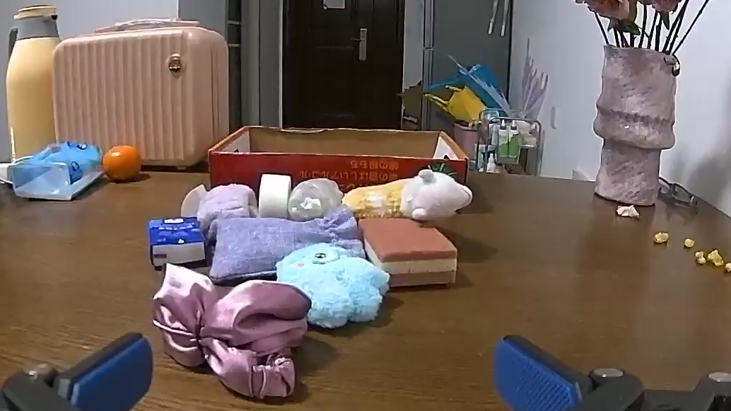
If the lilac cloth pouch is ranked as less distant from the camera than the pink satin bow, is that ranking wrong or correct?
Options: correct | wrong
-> wrong
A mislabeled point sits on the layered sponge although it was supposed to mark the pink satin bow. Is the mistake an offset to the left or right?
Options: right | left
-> right
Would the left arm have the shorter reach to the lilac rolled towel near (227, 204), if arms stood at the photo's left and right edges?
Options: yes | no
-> yes
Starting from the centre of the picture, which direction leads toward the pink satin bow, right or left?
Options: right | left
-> left
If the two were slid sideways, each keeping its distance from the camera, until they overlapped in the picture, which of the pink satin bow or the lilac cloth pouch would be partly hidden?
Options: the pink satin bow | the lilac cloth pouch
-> the lilac cloth pouch
